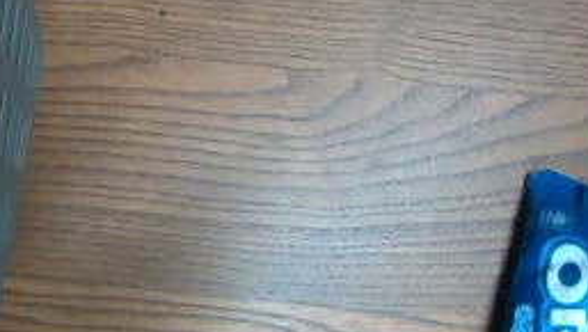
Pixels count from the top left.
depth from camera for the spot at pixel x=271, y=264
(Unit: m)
About 0.392 m.
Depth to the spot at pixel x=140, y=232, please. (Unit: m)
Close to 0.382 m.
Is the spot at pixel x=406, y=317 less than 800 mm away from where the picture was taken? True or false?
True
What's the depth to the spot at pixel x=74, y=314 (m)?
Around 0.373 m.
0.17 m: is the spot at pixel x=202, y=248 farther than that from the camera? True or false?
True
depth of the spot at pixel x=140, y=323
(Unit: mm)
378 mm, roughly.
